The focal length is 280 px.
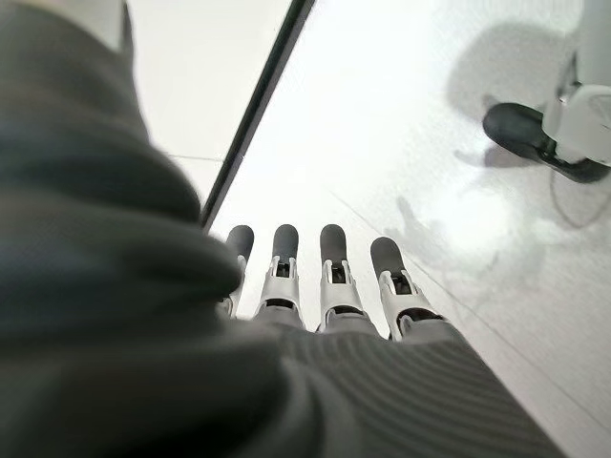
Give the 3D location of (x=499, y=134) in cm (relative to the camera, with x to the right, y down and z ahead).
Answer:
(33.6, -15.2, 42.9)

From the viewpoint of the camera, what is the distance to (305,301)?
2.320 feet

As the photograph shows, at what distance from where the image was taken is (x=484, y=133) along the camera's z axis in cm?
44.5

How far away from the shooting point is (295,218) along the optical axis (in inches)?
26.55

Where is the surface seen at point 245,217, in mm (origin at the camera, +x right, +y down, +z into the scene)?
(-94, -42, 756)

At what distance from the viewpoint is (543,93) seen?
392 mm

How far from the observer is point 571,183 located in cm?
42.6

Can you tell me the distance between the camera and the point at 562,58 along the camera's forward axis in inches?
14.54

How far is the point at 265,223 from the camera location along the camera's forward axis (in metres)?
0.728

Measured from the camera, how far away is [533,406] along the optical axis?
488 millimetres

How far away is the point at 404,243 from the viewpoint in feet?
1.796
